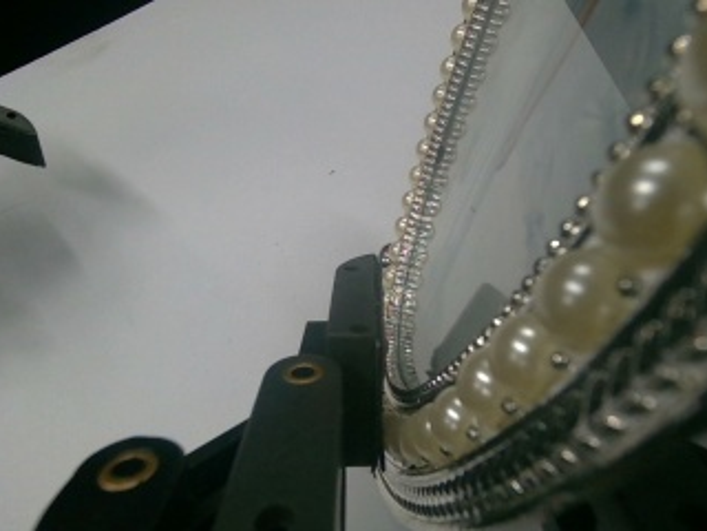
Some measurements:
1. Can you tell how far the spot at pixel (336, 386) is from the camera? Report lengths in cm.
It's roughly 6.7 cm from the lens.
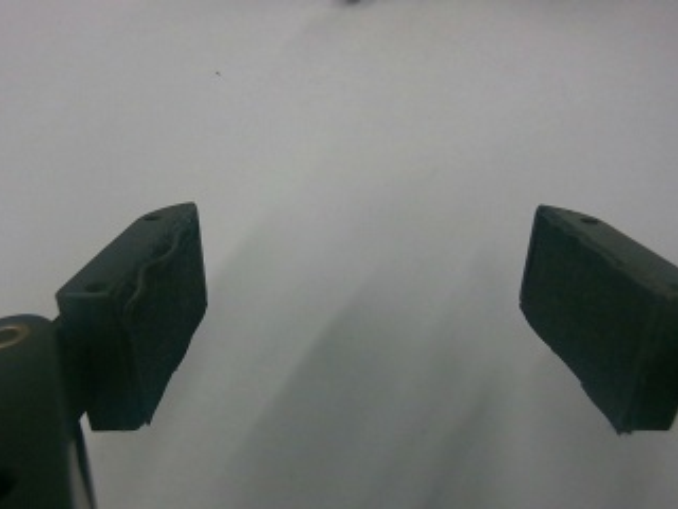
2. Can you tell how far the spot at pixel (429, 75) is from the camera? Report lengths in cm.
It's roughly 17.3 cm from the lens.
